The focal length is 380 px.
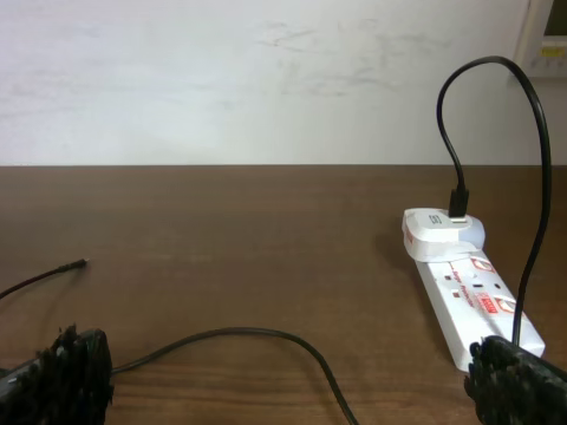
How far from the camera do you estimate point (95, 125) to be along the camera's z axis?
60.8 cm

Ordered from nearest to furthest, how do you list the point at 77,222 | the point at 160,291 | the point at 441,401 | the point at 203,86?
1. the point at 441,401
2. the point at 160,291
3. the point at 77,222
4. the point at 203,86

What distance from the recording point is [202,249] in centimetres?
42.6

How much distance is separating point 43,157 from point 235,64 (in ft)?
1.166

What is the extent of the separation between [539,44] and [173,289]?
573 millimetres

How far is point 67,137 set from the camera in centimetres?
61.8

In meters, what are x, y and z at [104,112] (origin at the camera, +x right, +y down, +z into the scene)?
(-0.275, -0.154, 0.597)

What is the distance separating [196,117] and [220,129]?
1.56 inches

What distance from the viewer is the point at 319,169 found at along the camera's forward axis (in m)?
0.616

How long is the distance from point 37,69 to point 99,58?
0.096m

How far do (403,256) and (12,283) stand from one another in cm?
39.6

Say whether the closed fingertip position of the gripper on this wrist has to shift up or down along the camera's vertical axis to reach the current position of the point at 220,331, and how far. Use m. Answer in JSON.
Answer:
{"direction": "down", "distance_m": 0.065}

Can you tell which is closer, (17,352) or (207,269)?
(17,352)

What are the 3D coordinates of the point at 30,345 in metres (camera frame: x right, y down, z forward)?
(-0.204, 0.107, 0.314)

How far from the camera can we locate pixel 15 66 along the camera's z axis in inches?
22.30

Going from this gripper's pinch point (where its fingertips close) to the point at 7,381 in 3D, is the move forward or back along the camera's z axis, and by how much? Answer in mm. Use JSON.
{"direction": "back", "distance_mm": 26}

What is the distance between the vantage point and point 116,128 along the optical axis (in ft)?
2.000

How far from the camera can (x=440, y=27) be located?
1.728ft

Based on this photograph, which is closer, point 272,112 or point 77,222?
point 77,222

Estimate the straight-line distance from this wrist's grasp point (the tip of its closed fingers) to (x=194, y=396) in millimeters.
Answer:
212

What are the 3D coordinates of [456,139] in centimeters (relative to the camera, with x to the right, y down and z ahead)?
(27.9, -11.7, 60.7)

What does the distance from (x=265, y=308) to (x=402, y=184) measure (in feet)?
1.047

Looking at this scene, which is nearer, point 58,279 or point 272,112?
point 58,279

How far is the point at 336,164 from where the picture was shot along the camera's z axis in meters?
0.630

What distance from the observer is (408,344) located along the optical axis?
307 millimetres

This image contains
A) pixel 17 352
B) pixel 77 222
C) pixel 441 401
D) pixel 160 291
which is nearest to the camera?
pixel 441 401

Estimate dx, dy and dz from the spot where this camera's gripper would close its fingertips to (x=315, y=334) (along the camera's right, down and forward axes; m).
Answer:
(0.024, 0.067, 0.223)
